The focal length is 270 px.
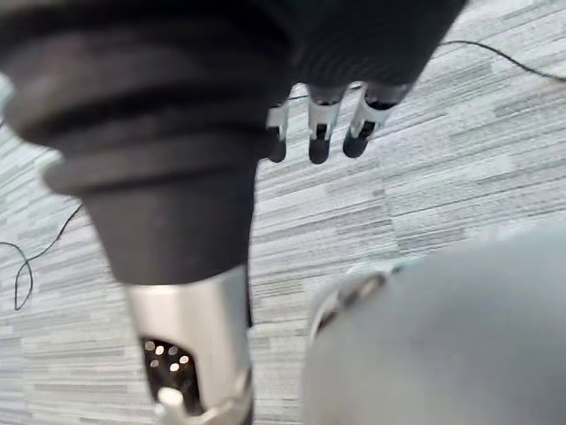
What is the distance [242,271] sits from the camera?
0.06 m

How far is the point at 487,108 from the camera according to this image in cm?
52.9

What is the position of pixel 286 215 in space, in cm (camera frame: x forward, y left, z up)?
(63.3, -2.6, 1.6)

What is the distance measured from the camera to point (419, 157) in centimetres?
55.8

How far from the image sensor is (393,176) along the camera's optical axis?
56.9 centimetres

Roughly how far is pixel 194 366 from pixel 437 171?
603 mm

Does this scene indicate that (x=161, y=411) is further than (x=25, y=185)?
No

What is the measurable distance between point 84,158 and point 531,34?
2.649 feet

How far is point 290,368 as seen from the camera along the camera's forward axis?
57.2 cm

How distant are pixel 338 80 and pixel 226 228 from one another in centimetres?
5.2

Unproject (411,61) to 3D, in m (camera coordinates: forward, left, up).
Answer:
(0.071, -0.036, 0.043)

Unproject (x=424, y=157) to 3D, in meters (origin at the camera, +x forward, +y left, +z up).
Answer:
(0.554, -0.310, 0.135)

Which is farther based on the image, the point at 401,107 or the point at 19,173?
the point at 19,173

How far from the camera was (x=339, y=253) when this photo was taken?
57.9cm

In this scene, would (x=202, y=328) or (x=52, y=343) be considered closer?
(x=202, y=328)

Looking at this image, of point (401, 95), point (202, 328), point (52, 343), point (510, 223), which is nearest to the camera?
point (202, 328)

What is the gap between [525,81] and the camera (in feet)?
1.68

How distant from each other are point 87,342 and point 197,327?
93.3cm

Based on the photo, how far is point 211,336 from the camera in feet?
0.24

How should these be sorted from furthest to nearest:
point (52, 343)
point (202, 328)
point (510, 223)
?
point (52, 343) → point (510, 223) → point (202, 328)

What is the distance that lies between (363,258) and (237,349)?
0.52 metres

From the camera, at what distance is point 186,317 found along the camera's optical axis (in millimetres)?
71

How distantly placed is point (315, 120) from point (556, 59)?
67.6 centimetres
